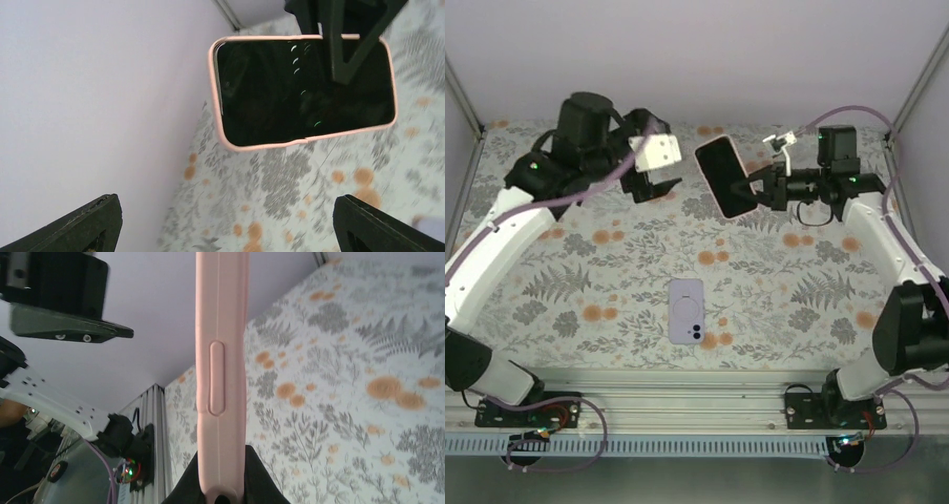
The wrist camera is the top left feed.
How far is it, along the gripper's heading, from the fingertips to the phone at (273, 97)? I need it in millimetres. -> 75 millimetres
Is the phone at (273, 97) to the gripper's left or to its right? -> right
